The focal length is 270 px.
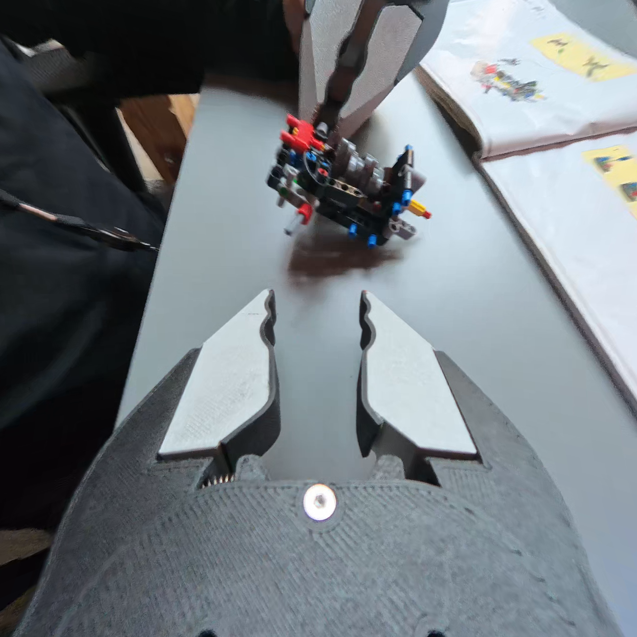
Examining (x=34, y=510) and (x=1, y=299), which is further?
(x=34, y=510)

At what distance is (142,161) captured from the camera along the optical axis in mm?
1248

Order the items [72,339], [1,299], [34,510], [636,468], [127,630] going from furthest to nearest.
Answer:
[34,510] → [72,339] → [1,299] → [636,468] → [127,630]

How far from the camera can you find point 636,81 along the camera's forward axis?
23.6 centimetres

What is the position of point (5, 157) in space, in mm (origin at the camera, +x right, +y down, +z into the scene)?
(-204, -105, 174)

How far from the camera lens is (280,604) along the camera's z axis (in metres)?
0.039

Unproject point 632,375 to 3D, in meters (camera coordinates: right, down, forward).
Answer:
(0.182, 0.033, 0.155)

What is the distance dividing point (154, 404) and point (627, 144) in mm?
378

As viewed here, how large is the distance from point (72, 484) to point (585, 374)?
39.9cm

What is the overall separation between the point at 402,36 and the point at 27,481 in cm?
42.2

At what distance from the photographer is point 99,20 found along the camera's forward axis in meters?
0.262

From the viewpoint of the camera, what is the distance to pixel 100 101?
0.322 meters

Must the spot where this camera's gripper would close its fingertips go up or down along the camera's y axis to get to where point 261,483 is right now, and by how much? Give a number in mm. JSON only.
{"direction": "down", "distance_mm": 47}

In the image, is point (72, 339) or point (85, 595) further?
point (72, 339)

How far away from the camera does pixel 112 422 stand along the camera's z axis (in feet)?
0.791

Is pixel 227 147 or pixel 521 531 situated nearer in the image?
pixel 521 531

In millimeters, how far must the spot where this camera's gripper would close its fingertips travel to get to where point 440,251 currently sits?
106

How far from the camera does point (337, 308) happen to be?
183 millimetres

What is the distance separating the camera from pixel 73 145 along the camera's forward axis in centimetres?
22.5

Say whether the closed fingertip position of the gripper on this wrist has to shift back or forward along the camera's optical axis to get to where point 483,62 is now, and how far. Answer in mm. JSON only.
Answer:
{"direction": "forward", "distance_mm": 119}

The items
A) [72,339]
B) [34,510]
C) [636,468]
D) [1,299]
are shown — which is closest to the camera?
[636,468]

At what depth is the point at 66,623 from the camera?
3.7cm

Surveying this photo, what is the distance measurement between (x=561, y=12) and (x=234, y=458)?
553 mm

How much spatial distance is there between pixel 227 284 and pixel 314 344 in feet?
0.253

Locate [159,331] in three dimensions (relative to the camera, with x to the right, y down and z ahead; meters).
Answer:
(-0.107, 0.009, 0.180)

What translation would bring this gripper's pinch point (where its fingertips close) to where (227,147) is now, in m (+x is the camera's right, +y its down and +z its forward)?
(-0.084, -0.145, 0.095)

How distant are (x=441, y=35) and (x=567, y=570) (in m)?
0.448
